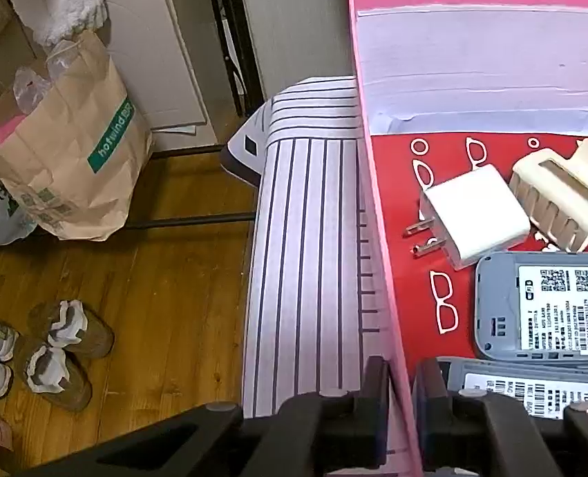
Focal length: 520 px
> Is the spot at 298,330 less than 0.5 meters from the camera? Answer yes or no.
yes
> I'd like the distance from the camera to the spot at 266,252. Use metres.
0.281 meters
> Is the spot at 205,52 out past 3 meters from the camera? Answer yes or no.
no
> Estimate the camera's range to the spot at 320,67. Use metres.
1.049 meters
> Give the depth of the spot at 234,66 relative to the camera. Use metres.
1.276 meters
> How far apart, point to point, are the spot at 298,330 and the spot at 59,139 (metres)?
0.778 meters
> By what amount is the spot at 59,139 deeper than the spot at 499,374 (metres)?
0.652 meters
